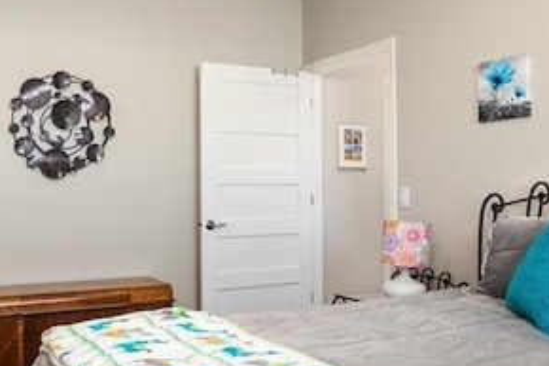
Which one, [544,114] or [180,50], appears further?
[180,50]

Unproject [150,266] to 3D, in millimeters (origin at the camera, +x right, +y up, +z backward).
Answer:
(-878, -588, -4049)

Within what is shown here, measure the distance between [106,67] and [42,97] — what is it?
49 cm

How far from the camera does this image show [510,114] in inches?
120

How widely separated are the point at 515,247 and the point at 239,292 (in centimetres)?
211

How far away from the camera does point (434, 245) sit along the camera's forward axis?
137 inches

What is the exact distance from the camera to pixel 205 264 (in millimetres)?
4030

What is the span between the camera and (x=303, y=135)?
443 centimetres

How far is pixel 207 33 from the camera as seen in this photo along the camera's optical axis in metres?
4.32

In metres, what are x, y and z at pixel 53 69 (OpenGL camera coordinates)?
(-1.45, 0.74, -3.79)

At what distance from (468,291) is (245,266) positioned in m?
1.82

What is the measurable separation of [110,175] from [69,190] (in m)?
0.30

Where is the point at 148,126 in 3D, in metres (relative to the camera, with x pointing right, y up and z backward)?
(-0.89, 0.39, -4.07)

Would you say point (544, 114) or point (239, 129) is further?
point (239, 129)

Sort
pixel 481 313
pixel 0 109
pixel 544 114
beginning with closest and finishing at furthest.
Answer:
pixel 481 313 → pixel 544 114 → pixel 0 109

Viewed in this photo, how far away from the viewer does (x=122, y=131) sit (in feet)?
13.0

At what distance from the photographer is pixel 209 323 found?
1879 mm

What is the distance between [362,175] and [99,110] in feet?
7.52

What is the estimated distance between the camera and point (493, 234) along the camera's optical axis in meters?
2.67

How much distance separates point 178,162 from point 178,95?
1.55ft

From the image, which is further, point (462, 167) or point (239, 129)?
point (239, 129)

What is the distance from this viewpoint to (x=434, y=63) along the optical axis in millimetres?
3495

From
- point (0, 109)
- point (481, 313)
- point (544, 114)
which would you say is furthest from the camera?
point (0, 109)
